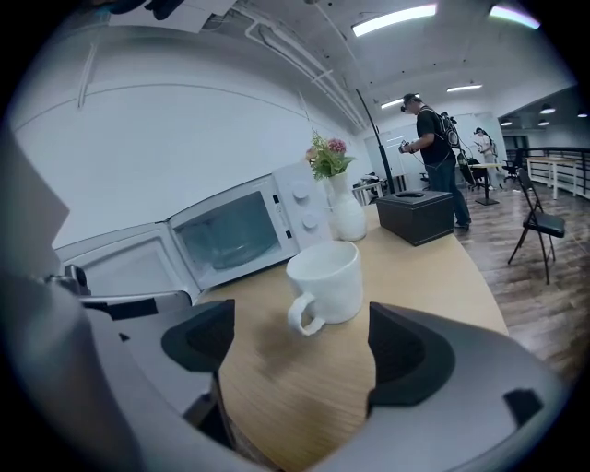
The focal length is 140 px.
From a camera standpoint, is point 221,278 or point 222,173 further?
point 222,173

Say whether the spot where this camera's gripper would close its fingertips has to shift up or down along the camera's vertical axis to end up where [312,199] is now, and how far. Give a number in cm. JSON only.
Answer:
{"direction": "up", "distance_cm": 14.5}

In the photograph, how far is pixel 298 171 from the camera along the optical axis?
0.330 m

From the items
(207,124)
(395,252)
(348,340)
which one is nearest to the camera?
(348,340)

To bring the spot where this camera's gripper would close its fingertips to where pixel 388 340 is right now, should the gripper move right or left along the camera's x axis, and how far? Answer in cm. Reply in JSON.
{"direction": "right", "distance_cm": 5.4}

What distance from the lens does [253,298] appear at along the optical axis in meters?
0.299

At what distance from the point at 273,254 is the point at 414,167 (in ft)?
18.063

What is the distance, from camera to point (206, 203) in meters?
0.332

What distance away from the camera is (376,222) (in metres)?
0.495

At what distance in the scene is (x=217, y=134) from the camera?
846 millimetres

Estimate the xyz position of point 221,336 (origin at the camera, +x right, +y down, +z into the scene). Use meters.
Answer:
(-0.043, 0.057, 0.062)

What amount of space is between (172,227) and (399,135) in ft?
19.406

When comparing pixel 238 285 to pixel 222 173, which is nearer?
pixel 238 285

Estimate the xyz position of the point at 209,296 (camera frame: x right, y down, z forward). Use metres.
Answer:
(-0.265, 0.185, 0.361)

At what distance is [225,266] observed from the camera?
1.340 feet

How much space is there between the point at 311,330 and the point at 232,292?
28.4 centimetres

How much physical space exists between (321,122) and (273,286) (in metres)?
3.202

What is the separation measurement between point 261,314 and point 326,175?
378 mm

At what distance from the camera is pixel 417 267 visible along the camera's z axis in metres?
0.206

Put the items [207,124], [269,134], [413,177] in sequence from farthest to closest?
[413,177] → [269,134] → [207,124]

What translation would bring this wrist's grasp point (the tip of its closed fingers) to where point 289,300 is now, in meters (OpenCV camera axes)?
(-0.009, 0.074, 0.151)

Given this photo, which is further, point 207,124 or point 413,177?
point 413,177

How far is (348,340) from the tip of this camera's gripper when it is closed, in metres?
0.111

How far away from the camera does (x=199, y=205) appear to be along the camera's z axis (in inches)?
12.93

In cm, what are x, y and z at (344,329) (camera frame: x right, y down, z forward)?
(6.3, 12.6, 16.0)

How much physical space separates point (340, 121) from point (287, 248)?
4919 millimetres

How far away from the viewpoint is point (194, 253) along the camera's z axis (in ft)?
1.341
